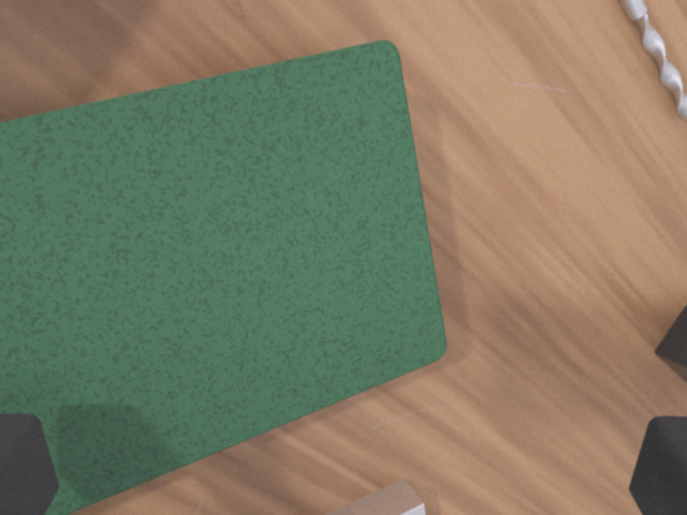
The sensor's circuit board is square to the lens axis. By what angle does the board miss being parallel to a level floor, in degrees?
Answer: 26
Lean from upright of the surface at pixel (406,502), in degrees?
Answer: 0
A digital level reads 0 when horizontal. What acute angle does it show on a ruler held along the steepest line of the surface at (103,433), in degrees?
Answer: 0
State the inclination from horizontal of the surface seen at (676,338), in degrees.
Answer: 90
